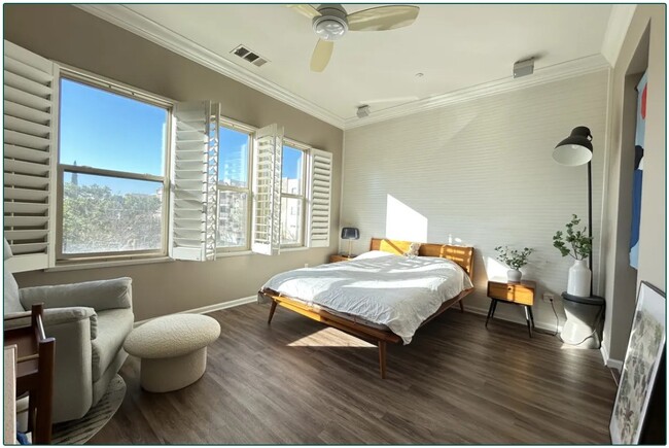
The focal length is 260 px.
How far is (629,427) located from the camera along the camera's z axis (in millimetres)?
1308

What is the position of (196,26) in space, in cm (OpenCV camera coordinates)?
(-142, -202, 270)

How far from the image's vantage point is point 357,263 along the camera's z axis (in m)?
3.71

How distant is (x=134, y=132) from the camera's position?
9.29 ft

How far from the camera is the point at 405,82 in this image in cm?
363

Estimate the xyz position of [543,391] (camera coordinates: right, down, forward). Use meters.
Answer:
(1.58, 1.26, 1.99)

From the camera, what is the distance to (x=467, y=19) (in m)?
2.39

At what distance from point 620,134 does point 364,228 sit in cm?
338

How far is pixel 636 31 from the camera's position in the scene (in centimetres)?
200

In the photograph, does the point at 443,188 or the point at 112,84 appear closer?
the point at 112,84

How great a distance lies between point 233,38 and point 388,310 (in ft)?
10.5

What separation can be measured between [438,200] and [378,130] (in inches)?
67.4

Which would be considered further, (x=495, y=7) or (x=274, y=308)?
(x=274, y=308)

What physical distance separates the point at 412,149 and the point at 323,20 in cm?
263

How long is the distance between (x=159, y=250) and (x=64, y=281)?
0.82m

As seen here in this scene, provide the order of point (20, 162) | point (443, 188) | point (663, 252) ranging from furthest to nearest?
point (443, 188), point (20, 162), point (663, 252)

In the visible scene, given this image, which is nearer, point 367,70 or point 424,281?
point 424,281

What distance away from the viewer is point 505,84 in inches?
137

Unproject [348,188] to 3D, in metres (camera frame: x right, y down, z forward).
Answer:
(0.27, -0.69, 5.20)

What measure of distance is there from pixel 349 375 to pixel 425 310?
87 cm

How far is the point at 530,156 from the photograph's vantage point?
334cm

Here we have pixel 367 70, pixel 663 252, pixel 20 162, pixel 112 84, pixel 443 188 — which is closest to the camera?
pixel 663 252

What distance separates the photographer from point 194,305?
3254mm
